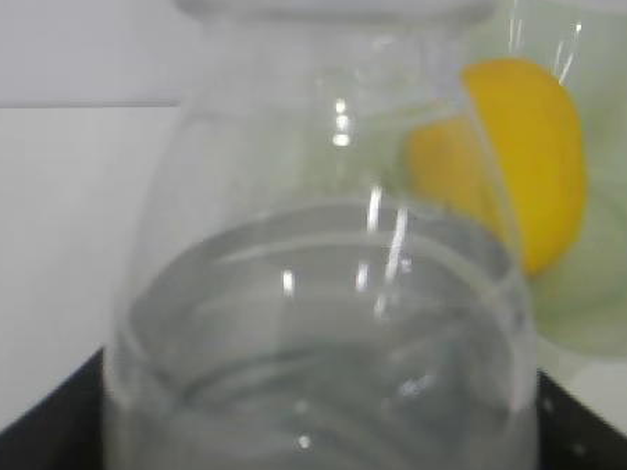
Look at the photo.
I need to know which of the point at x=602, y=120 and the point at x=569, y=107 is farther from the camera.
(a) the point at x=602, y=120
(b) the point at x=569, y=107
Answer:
(a)
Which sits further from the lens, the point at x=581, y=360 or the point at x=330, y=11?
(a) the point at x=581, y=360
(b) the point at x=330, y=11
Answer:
(b)
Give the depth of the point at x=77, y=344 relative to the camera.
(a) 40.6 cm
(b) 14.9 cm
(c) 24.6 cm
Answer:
(c)
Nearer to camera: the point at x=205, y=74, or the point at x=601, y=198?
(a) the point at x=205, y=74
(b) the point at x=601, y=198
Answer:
(b)
